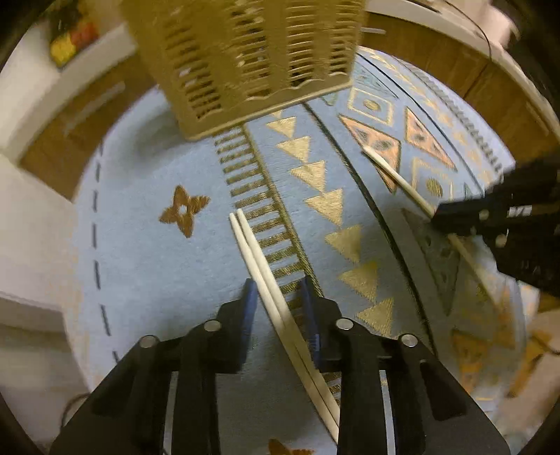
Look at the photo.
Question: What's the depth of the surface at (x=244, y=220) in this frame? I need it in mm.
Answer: Depth: 133 millimetres.

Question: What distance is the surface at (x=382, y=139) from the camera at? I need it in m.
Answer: Maybe 0.151 metres.

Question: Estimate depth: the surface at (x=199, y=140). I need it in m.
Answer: The surface at (x=199, y=140) sits about 0.159 metres away.

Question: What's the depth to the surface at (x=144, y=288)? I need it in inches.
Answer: Its depth is about 4.8 inches.

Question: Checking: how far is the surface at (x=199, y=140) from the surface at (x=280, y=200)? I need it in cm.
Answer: 9.0 centimetres or so.

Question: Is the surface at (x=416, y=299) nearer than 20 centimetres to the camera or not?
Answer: Yes

